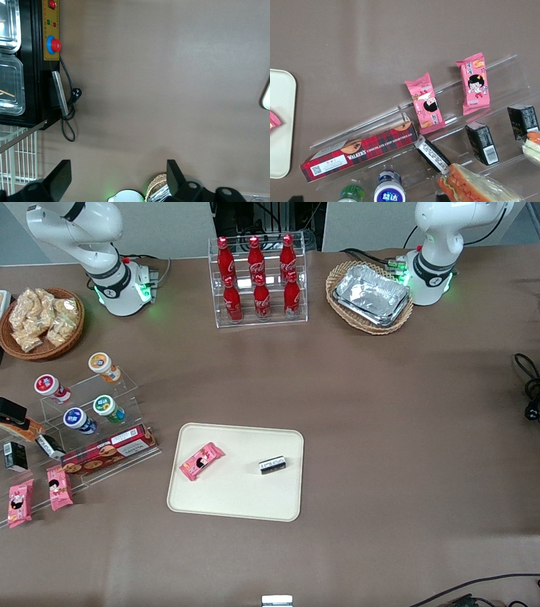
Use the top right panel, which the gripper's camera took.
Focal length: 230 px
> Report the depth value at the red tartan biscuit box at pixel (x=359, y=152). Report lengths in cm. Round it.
Approx. 44 centimeters.
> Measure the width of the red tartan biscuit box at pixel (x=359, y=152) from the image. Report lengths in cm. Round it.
Approx. 5 centimeters.
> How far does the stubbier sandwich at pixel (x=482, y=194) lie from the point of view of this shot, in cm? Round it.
Approx. 31 centimeters.
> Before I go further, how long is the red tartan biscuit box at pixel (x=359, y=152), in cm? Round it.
Approx. 24 centimeters.
